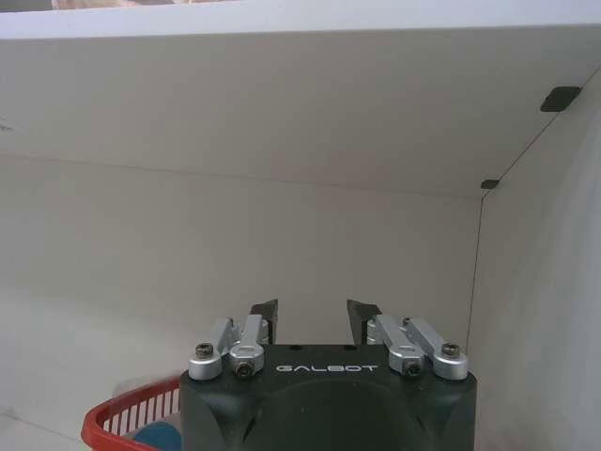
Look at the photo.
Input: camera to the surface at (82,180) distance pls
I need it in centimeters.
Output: Estimated at 47.8 centimetres.
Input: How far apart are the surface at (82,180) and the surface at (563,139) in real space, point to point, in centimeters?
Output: About 51.0 centimetres apart.
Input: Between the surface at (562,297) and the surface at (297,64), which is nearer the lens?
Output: The nearer one is the surface at (562,297).
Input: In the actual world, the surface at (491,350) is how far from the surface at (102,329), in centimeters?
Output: 40.6 centimetres
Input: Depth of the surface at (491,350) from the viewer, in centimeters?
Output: The depth is 25.2 centimetres.
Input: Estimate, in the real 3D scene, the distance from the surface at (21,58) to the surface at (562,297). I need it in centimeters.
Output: About 32.5 centimetres, straight-line.
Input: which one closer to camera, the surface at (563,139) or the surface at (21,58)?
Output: The surface at (563,139) is nearer the lens.
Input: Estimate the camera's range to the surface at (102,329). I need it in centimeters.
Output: 43.1 centimetres from the camera.
